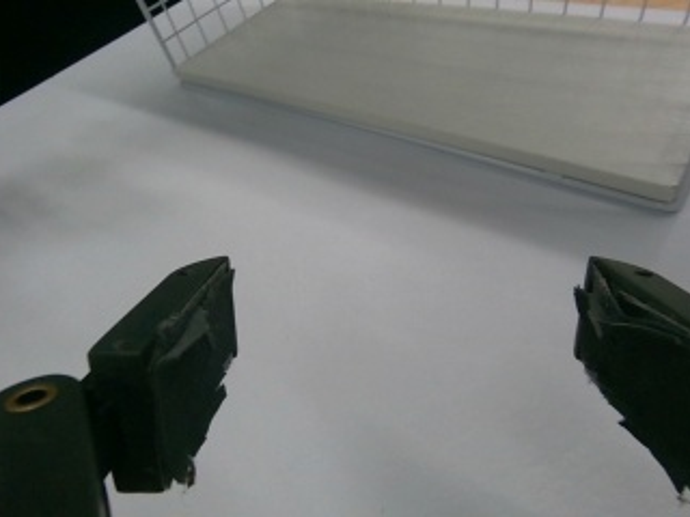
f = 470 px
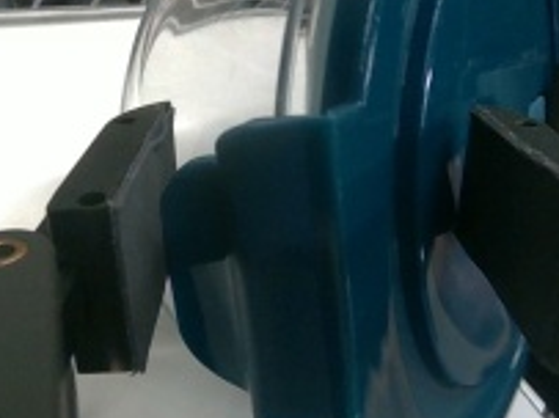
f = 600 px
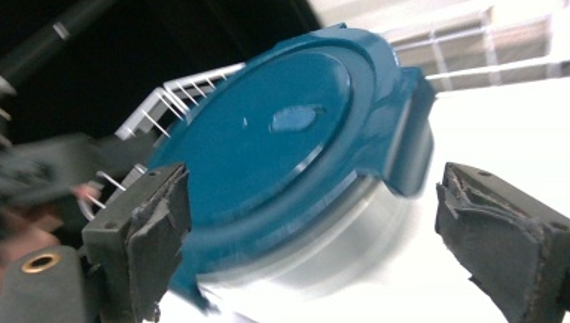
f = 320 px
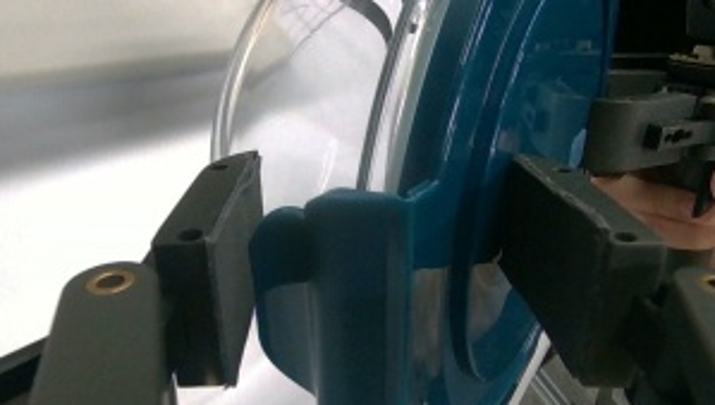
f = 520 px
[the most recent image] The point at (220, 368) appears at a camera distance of 83 mm.
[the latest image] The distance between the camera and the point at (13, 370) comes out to 69 mm.
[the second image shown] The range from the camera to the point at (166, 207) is 99 mm.
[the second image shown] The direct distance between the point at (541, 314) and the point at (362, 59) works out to 47 mm.
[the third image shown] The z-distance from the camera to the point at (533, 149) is 332 mm.
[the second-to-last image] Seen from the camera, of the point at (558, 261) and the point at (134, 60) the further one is the point at (134, 60).
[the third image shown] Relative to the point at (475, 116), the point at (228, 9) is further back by 886 mm.
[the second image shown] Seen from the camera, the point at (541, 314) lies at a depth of 90 mm.
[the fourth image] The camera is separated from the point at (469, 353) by 119 mm.
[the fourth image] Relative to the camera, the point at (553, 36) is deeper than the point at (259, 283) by 30 mm.
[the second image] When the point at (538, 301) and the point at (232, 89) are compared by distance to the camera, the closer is the point at (538, 301).
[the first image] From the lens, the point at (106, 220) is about 311 mm away.
